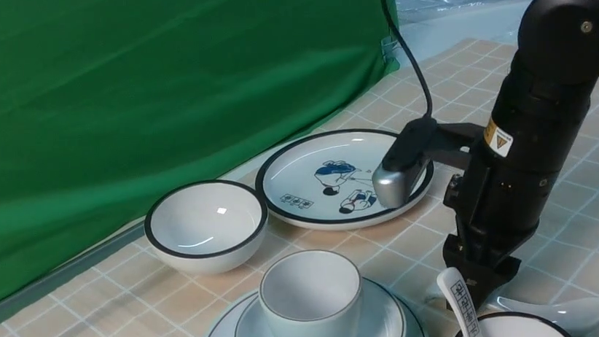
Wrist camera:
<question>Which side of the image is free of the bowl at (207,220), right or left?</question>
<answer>right</answer>
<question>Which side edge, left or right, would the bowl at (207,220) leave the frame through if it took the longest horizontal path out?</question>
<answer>right</answer>
